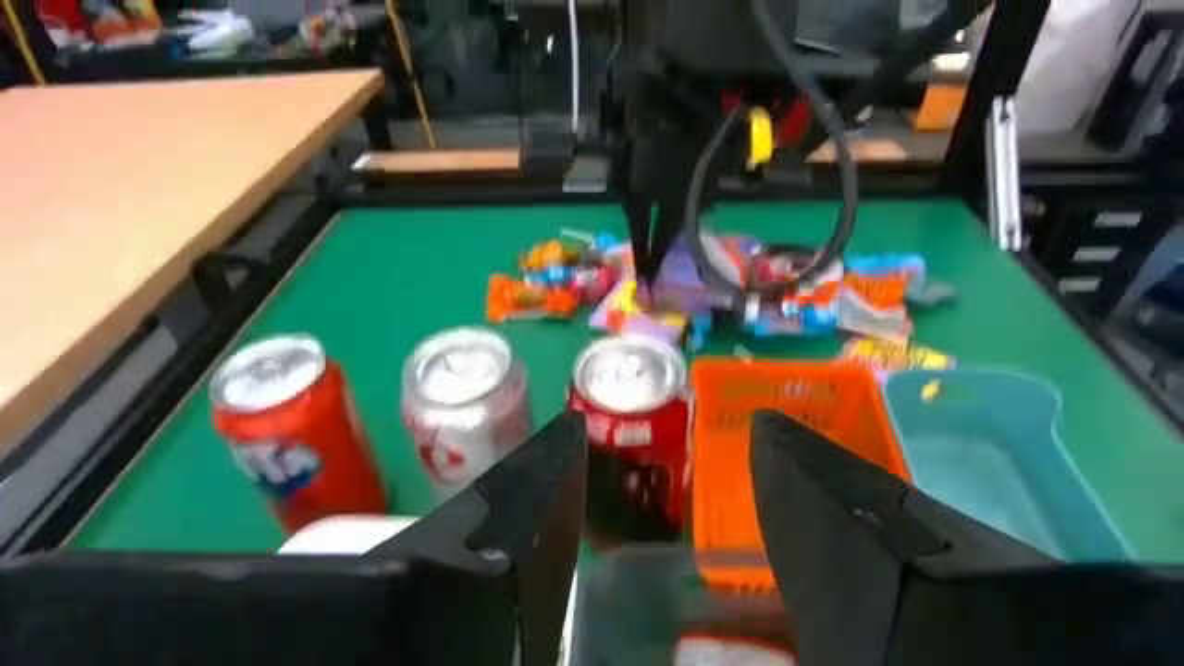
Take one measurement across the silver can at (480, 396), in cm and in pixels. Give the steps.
Physical size ≈ 6.3 cm
Endpoints: (409, 431), (526, 375)
Apparent size = √((526 - 409)² + (431 - 375)²) = 130 px
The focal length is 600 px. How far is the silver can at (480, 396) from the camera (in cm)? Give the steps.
Depth = focal length · physical size / apparent size = 600 · 6.3 / 130 = 29.1 cm
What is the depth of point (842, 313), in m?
0.483
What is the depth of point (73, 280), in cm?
57.4
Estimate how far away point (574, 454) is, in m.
0.087
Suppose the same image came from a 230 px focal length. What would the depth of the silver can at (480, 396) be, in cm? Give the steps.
Depth = focal length · physical size / apparent size = 230 · 6.3 / 130 = 11.1 cm
